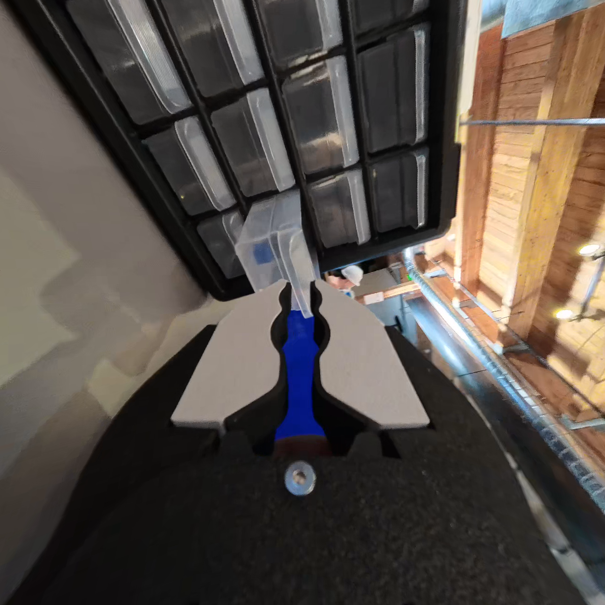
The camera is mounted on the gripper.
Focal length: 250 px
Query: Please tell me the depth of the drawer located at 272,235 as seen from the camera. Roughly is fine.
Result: 13 centimetres
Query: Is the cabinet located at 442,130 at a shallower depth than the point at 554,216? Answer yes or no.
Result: yes
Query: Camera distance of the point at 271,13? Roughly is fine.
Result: 13 centimetres
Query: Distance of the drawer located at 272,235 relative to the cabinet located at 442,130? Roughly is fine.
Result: 13 centimetres
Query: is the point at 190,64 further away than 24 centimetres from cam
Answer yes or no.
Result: no
